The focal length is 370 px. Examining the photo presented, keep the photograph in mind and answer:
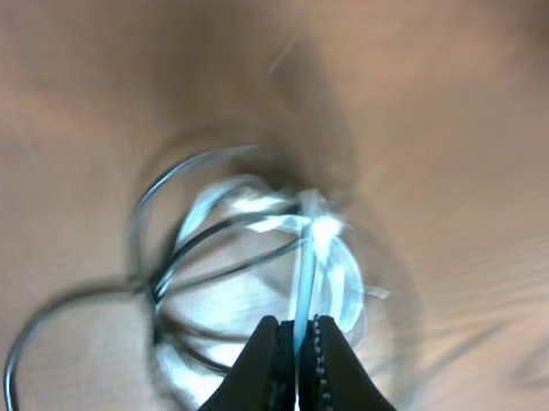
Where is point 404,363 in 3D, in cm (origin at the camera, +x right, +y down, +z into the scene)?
(8.9, 10.9, 24.9)

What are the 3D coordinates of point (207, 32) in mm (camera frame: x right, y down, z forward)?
(-39, -103, 222)

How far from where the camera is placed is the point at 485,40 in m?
0.250

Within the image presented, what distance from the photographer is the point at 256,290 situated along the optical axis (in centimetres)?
23.2

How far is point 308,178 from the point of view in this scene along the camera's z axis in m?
0.234

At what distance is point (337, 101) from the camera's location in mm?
236

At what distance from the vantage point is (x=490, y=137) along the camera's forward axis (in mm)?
253

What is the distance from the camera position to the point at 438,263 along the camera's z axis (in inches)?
9.85

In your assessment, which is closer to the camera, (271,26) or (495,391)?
(271,26)

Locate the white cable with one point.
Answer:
(304, 274)

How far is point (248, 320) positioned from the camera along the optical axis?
232 millimetres

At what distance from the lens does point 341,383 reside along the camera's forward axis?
6.1 cm

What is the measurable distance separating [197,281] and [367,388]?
0.179 meters

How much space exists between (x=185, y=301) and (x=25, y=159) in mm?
119

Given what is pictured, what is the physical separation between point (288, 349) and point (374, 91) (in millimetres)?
200

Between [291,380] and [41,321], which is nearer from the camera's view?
[291,380]

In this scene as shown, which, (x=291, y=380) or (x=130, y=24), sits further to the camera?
(x=130, y=24)

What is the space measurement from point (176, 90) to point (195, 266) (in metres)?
0.105
